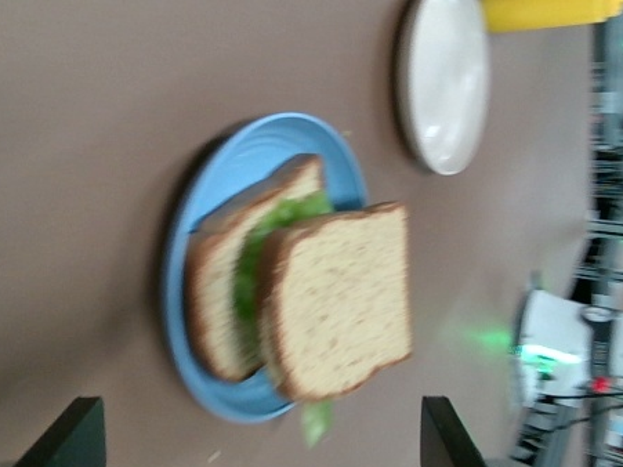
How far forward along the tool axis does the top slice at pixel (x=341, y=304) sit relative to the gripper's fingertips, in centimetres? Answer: 16.9 cm forward.
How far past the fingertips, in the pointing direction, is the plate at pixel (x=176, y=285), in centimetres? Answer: Around 12.5 cm to go.
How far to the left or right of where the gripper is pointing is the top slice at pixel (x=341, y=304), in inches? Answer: Should be 1.4 in to the right.
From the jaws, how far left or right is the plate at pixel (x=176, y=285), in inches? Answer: Something like 2.2 in to the left.
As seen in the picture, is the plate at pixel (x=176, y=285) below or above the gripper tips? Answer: The plate at pixel (x=176, y=285) appears above the gripper tips in the picture.
